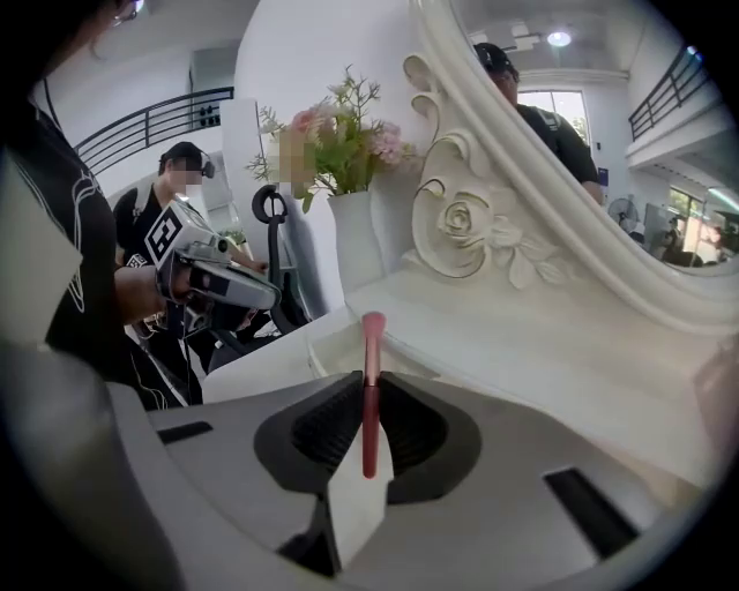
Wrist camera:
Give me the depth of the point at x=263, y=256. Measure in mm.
1075 millimetres
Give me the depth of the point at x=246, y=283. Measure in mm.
163 millimetres
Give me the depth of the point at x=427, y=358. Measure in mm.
147 millimetres
